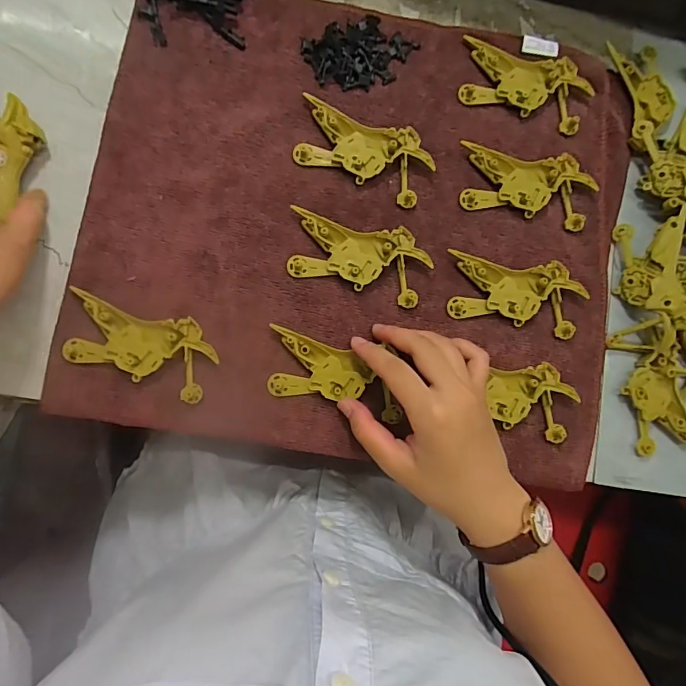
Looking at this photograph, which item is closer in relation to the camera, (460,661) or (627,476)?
(460,661)

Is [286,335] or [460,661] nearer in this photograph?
[460,661]

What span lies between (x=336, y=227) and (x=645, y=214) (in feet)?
0.814

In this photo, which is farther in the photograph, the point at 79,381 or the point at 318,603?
the point at 79,381

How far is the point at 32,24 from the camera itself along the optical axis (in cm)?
33.3

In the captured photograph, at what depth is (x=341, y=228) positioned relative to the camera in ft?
1.078

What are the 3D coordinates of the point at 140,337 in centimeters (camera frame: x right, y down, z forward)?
(-13.9, -0.4, 30.9)

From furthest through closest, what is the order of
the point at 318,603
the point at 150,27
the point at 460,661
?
the point at 150,27, the point at 318,603, the point at 460,661

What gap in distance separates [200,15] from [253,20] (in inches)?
1.54

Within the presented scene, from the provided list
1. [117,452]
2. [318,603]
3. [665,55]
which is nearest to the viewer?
[318,603]

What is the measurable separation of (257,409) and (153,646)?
5.79 inches

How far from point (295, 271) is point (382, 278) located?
2.51 inches

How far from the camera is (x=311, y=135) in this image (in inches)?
13.29

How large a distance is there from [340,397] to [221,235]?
144mm

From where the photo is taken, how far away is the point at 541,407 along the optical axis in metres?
0.335

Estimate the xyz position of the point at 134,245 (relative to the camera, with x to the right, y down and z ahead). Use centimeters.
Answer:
(-14.8, -6.9, 32.0)

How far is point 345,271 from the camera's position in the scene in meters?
0.327

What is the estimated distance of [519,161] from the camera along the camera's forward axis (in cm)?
34.3

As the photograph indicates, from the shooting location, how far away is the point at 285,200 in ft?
1.096

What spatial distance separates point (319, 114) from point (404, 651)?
13.38 inches

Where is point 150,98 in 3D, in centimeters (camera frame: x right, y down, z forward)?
(-14.0, -17.8, 32.9)

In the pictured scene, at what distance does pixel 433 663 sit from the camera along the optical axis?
0.212 metres

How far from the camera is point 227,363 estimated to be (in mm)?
321
